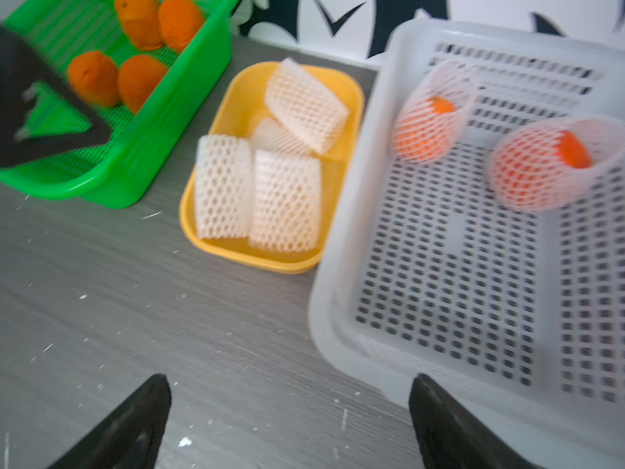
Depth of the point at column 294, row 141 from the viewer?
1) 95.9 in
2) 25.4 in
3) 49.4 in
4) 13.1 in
4)
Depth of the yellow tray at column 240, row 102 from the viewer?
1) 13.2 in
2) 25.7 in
1)
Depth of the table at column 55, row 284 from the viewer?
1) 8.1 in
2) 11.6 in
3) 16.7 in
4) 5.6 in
2)
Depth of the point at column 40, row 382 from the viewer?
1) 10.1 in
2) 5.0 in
1)
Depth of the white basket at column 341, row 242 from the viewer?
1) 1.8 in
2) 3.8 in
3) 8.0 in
3)
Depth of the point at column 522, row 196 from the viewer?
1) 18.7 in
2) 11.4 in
2)
